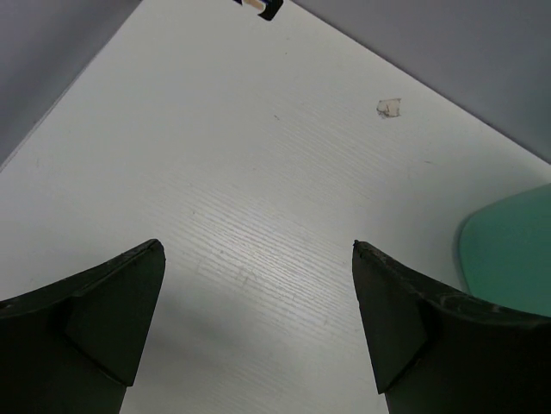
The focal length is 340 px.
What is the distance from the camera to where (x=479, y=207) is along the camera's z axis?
1.143ft

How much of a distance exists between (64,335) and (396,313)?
0.09 metres

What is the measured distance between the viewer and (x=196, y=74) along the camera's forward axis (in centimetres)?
32.1

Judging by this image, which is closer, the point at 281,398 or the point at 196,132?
the point at 281,398

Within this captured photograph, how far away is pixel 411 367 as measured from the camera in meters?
0.09

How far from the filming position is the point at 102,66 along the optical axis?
0.31 meters

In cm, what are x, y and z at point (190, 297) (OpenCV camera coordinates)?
(-6.5, 7.2, 28.1)

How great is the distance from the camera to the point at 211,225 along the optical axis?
29.6 cm

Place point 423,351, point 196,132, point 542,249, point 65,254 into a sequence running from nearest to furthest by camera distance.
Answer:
point 423,351 → point 542,249 → point 65,254 → point 196,132

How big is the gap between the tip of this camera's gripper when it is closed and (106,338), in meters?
0.07

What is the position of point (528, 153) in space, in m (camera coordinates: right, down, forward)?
(0.290, -0.063, 0.374)

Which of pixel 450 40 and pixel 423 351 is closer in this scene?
pixel 423 351

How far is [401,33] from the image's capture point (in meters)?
0.33

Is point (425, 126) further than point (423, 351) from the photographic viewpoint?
Yes

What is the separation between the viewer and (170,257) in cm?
28.4

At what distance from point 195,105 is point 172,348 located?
0.699 ft

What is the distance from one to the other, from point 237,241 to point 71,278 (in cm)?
20.2

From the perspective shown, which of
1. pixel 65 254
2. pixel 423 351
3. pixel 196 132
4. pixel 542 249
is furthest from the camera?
pixel 196 132

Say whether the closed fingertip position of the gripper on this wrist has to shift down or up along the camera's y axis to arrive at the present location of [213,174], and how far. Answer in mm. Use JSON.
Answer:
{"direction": "up", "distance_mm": 49}

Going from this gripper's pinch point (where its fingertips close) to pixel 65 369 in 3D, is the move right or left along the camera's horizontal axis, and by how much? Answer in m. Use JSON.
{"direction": "left", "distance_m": 0.042}

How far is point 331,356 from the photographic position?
0.958ft

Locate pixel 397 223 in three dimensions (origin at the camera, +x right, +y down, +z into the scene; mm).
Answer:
(125, 13, 328)

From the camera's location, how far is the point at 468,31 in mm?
297

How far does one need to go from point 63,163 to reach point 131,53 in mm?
120

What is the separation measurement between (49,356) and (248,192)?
24.2 cm

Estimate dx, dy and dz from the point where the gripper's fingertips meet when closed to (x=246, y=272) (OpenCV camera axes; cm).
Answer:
(-1.4, 3.7, 14.4)

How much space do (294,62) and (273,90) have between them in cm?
4.1
